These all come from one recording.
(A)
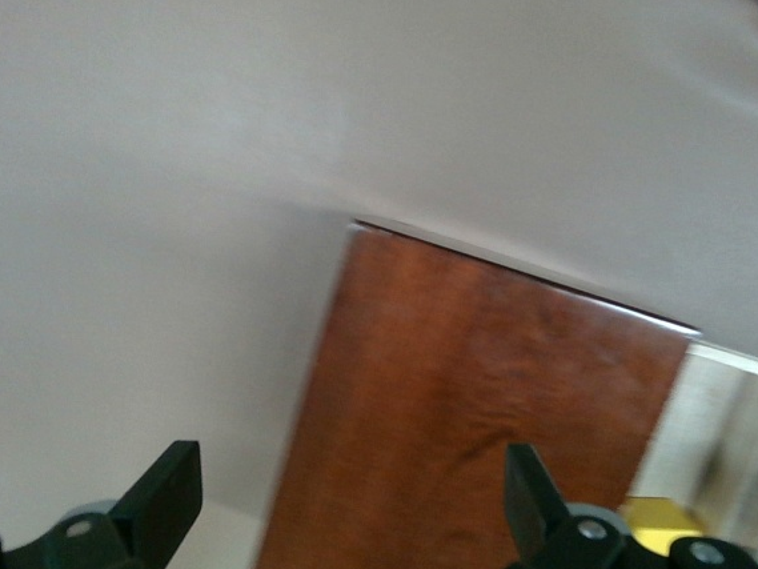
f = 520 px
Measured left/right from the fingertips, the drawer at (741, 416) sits 31.7 centimetres to the right.
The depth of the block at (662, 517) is 44.3 centimetres.
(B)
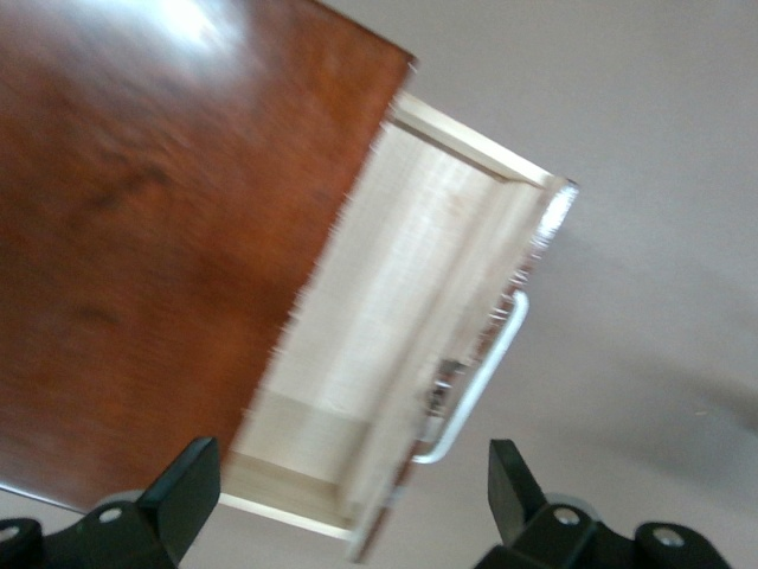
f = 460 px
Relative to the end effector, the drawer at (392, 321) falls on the right.
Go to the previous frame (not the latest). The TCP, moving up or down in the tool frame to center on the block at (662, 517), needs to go 17.2 centimetres down.
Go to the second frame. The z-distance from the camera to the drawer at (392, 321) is 38.2 centimetres.
